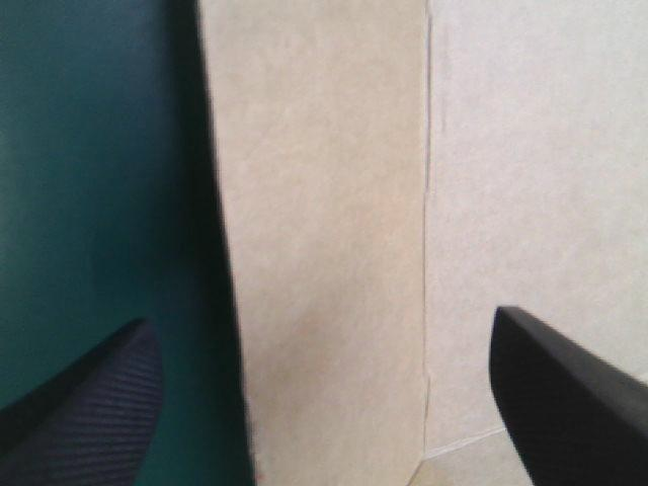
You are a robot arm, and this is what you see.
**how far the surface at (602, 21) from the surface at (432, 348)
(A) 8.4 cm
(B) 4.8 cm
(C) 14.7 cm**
(C)

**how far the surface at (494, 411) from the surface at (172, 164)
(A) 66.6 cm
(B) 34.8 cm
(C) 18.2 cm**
(C)

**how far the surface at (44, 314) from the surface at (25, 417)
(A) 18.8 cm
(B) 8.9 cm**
(B)

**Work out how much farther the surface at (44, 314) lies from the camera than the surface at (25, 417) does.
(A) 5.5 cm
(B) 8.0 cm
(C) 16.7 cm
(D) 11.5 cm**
(B)

